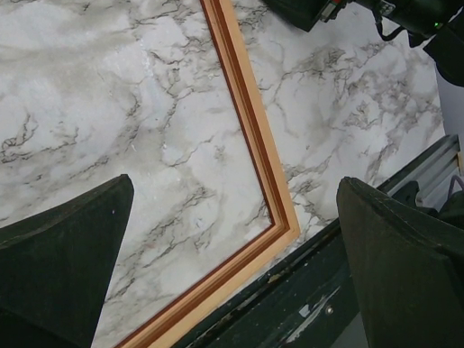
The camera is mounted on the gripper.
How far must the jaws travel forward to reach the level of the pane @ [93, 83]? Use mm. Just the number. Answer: 126
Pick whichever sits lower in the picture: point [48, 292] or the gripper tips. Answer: point [48, 292]
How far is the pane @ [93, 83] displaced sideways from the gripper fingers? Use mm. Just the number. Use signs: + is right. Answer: -114
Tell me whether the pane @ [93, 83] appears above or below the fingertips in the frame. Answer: above
